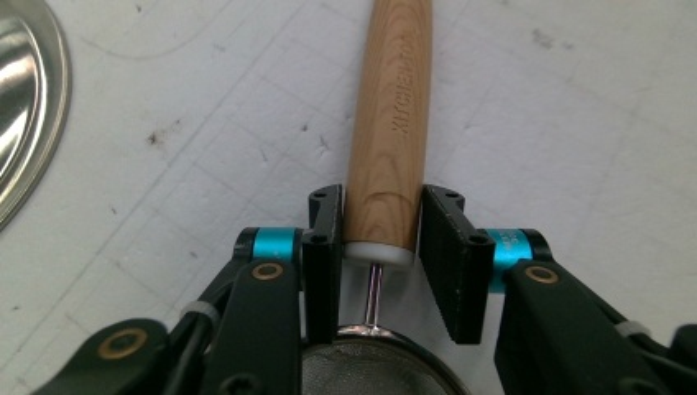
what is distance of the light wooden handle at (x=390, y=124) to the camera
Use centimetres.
9.1 centimetres

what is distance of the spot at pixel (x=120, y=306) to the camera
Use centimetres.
10.7 centimetres

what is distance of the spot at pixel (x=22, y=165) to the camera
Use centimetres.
11.8 centimetres

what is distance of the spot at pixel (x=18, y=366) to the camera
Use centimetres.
10.3 centimetres

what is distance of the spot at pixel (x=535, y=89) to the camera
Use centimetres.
12.9 centimetres

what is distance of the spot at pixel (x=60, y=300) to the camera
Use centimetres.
10.8 centimetres

